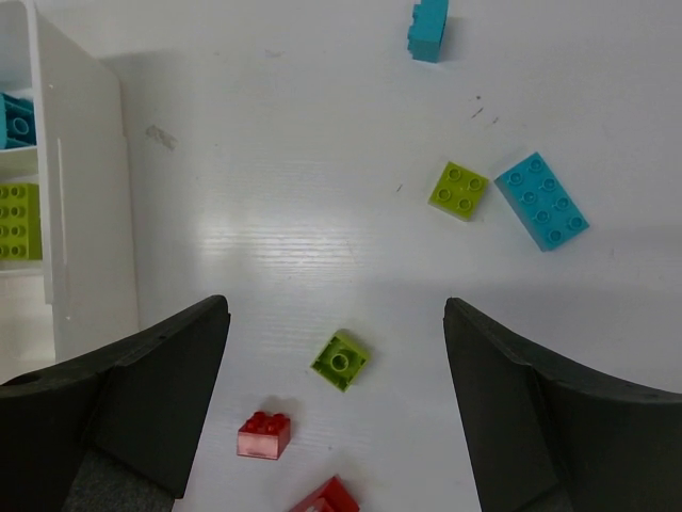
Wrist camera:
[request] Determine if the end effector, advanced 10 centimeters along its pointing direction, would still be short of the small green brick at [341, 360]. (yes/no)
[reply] no
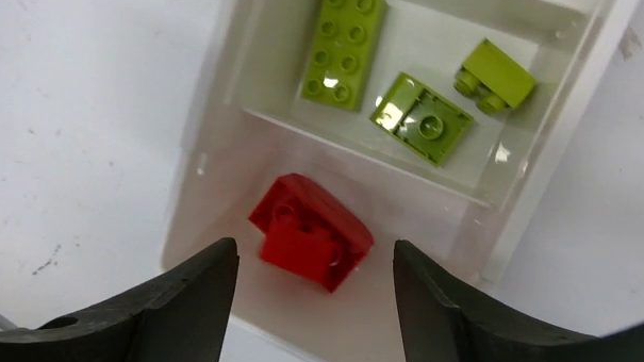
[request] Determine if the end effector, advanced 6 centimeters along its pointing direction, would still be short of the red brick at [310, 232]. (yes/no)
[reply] no
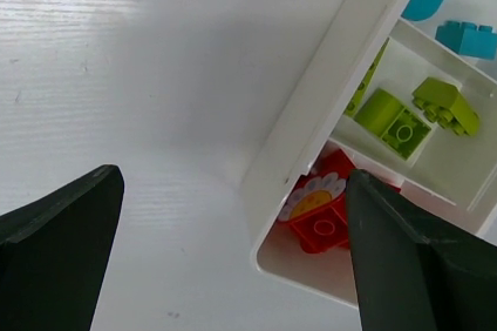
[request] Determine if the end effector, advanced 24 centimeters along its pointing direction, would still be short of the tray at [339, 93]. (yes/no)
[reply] no
